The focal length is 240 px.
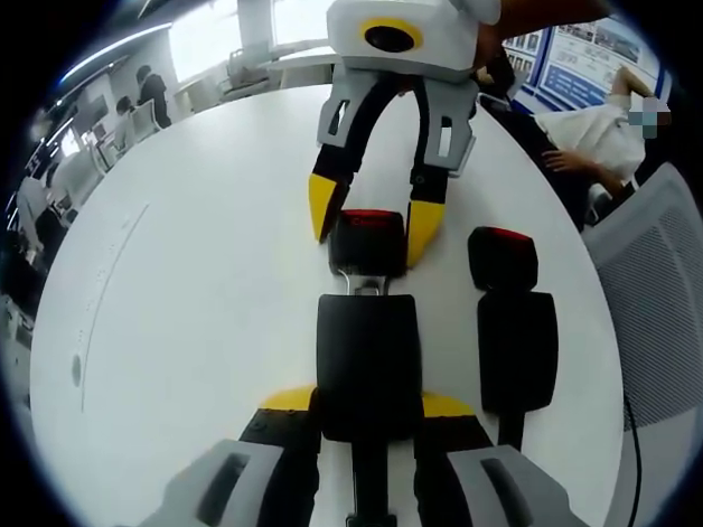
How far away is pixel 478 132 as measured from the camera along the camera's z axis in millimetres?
307

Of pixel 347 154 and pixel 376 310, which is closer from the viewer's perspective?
pixel 376 310

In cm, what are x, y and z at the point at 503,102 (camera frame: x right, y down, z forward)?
(104.0, -118.3, 113.9)

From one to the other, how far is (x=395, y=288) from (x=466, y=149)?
102 millimetres

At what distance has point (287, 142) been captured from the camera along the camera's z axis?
0.280 metres

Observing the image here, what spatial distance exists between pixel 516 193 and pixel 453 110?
6.44 inches

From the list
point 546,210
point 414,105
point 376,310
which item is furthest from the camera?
point 414,105

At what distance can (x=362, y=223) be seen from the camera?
155 mm

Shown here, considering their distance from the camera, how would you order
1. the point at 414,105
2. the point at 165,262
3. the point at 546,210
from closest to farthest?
the point at 165,262
the point at 546,210
the point at 414,105

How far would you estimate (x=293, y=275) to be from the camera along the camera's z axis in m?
0.163

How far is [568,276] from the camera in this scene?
0.154 metres

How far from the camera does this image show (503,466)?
0.040 meters

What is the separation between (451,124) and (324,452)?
8.08 inches

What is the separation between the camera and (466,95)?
0.107 metres

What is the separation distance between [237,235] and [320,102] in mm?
348

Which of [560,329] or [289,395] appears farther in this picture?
[560,329]

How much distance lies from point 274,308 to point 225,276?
0.053 m

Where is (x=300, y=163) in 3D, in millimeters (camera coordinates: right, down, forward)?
(-57, -112, 245)

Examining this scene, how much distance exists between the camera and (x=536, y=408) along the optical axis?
8.7 cm

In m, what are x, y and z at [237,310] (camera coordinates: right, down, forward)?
(-0.079, 0.031, 0.150)

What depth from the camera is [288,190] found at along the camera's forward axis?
21.8 cm

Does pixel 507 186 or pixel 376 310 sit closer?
pixel 376 310

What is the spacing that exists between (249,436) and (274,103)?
0.554 metres
